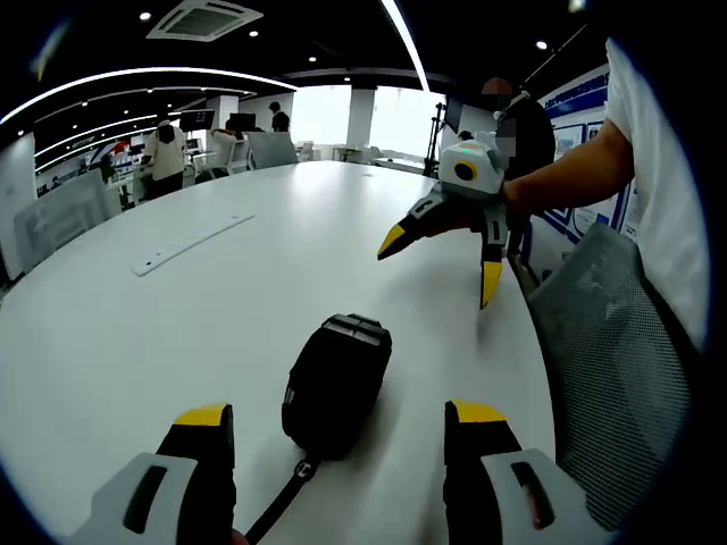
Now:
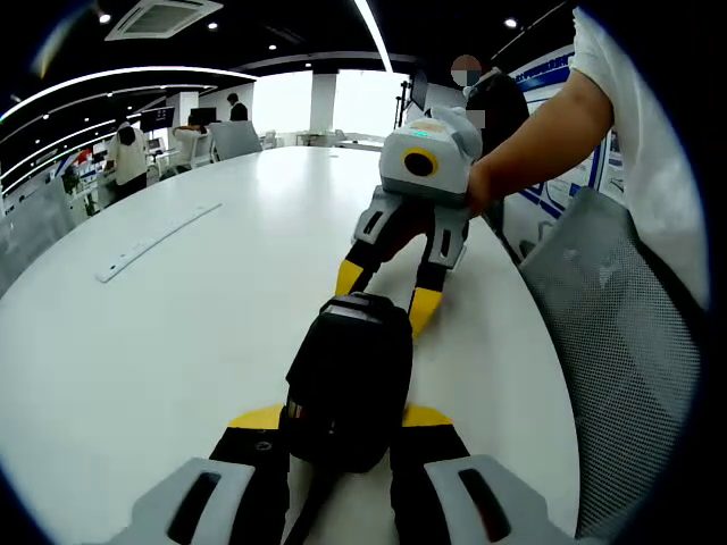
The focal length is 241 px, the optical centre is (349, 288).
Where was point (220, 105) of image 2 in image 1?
[261, 112]
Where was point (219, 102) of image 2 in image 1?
[260, 109]
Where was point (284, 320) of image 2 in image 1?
[305, 325]
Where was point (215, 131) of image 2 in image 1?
[252, 138]
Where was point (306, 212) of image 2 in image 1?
[335, 230]
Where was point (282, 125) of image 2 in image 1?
[319, 137]
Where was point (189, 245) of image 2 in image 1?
[225, 250]
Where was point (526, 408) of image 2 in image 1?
hidden
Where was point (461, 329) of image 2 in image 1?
[461, 349]
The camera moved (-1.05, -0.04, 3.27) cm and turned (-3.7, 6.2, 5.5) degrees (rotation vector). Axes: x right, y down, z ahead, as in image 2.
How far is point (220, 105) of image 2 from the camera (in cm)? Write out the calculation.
In image 1: (261, 112)
Lens distortion: too large to triangulate
Estimated depth ≈ 405.6 cm
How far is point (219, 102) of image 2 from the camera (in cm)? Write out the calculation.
In image 1: (260, 109)
Lens distortion: too large to triangulate
Estimated depth ≈ 403.3 cm
